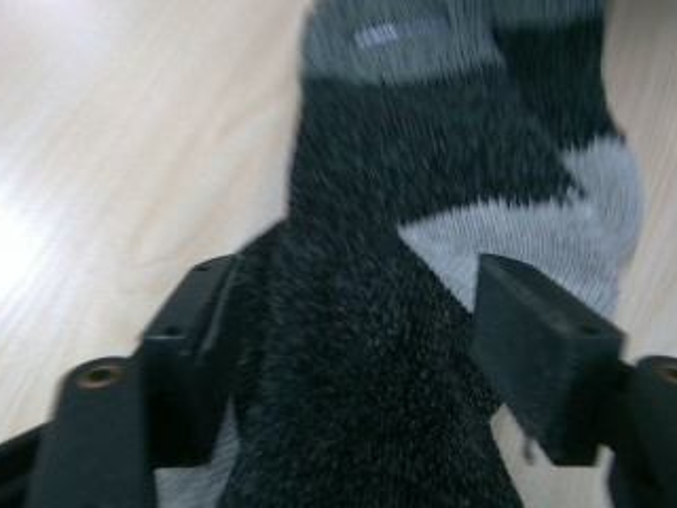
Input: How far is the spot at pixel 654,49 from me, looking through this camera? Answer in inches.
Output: Its depth is about 8.2 in.
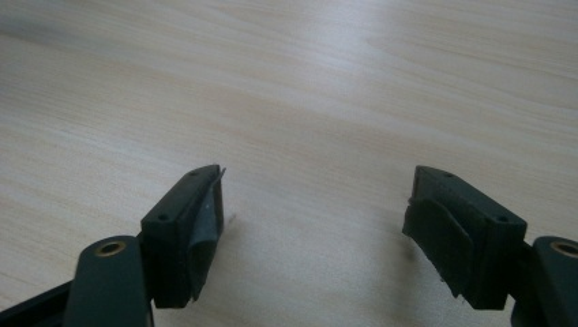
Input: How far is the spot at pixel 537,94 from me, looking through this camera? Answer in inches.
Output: Its depth is about 5.8 in.
